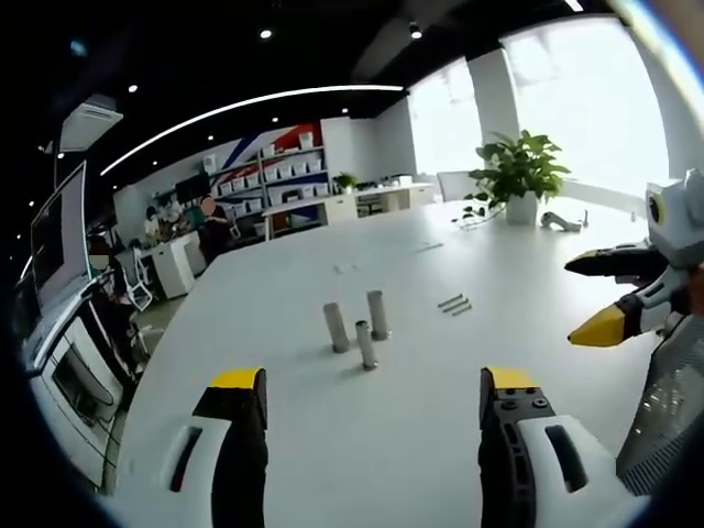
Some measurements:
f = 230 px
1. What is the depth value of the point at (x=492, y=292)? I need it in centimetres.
around 35.8 centimetres
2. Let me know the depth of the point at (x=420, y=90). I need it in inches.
around 134.2 inches
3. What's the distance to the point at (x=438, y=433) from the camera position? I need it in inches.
around 6.3 inches
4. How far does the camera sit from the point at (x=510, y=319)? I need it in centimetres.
around 28.1 centimetres
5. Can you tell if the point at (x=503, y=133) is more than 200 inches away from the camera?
nope
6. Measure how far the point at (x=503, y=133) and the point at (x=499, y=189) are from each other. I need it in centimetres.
around 218.1 centimetres
